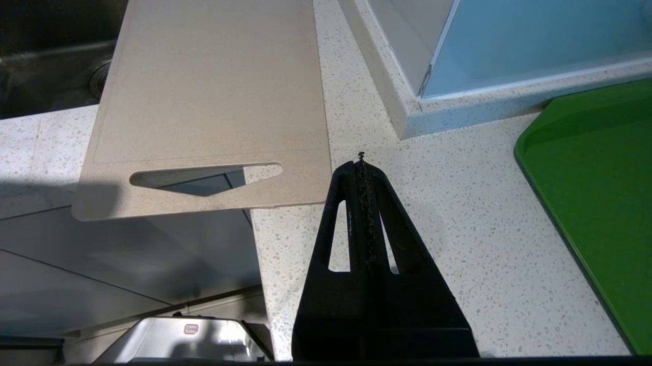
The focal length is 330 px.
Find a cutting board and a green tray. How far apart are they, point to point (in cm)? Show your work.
Cutting board: pixel (214, 91), depth ≈ 38.3 cm
Green tray: pixel (601, 203), depth ≈ 34.8 cm
Offset in the image plane ≈ 44.6 cm
Depth offset = 38.3 - 34.8 = 3.5 cm
Straight-line distance = sqrt(offset in the image plane^2 + depth offset^2) = sqrt(44.6^2 + 3.5^2) = 44.7 cm
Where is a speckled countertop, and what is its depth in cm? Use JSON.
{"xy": [459, 213], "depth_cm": 32.9}
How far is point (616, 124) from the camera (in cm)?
41.0
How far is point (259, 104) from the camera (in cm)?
37.6
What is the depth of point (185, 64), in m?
0.403
